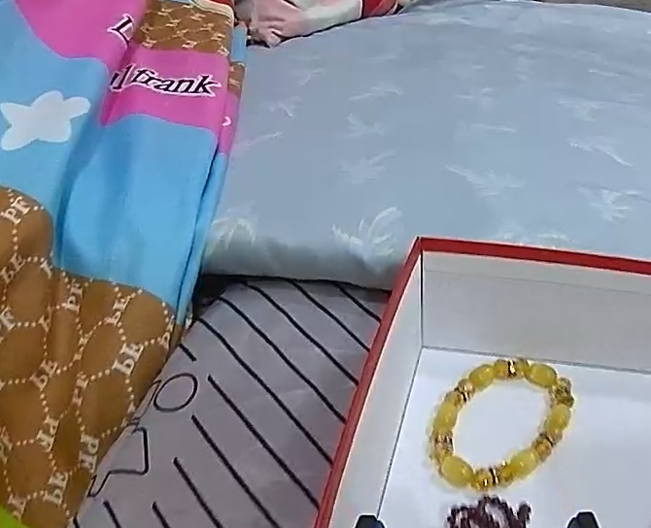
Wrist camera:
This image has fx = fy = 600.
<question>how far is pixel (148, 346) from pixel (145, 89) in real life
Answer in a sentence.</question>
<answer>The distance is about 22.9 centimeters.</answer>
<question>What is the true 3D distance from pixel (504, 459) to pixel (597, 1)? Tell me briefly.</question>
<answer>~93.9 centimeters</answer>
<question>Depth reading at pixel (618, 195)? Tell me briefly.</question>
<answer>Somewhere near 35.4 centimeters.</answer>
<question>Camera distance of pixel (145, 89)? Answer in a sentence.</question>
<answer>I'd say 44.7 centimeters.</answer>
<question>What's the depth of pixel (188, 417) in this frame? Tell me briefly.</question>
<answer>Maybe 27.4 centimeters.</answer>
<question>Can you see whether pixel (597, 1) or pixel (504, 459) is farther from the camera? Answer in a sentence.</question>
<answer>Pixel (597, 1), it's more distant.</answer>
